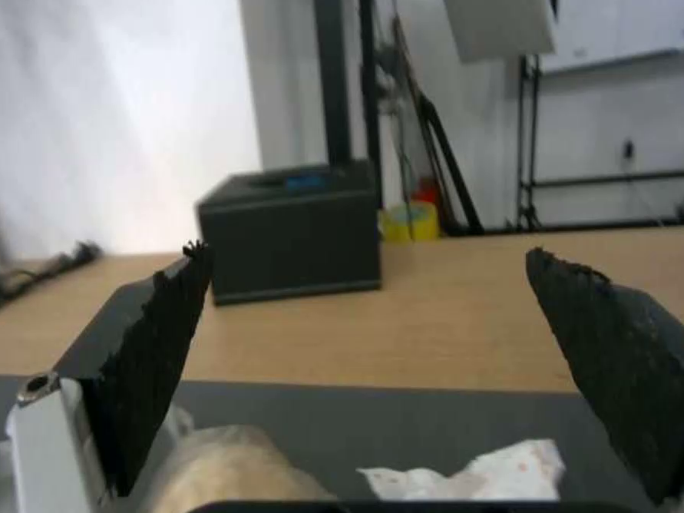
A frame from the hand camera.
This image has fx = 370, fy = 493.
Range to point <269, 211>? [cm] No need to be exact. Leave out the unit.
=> 40
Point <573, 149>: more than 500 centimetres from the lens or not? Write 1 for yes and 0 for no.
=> 0
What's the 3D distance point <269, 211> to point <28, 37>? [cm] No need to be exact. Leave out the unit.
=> 52
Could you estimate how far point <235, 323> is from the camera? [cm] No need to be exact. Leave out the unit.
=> 40
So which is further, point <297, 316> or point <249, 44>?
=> point <249, 44>
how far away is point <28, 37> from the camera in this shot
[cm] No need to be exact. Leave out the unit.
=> 59
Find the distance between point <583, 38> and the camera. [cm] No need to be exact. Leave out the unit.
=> 215
